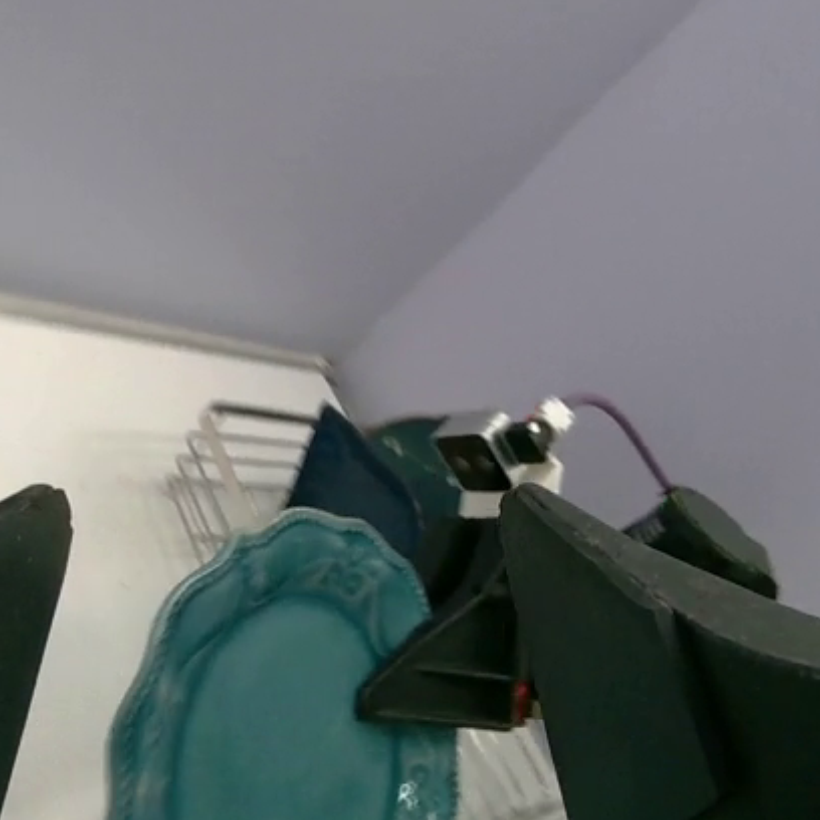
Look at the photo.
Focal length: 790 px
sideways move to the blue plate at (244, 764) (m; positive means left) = 0.019
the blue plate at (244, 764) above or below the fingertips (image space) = below
